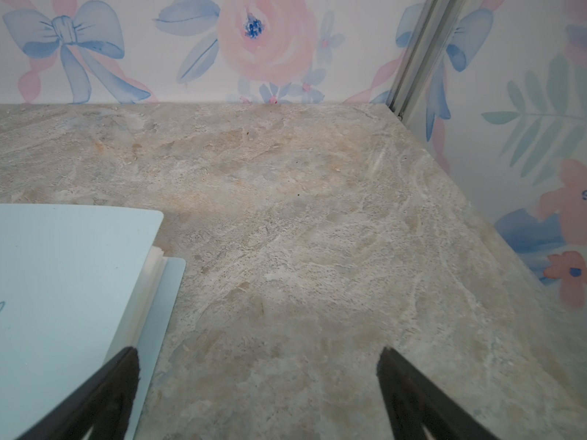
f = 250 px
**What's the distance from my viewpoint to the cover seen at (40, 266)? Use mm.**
Somewhere near 126 millimetres.

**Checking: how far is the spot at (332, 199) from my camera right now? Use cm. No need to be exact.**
Roughly 27 centimetres.

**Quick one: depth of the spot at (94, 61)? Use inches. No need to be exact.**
Depth: 13 inches.

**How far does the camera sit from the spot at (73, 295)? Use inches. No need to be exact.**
I'd estimate 5 inches.

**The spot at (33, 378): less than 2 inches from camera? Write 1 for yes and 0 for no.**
0

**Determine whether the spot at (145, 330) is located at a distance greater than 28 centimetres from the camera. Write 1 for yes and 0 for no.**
0

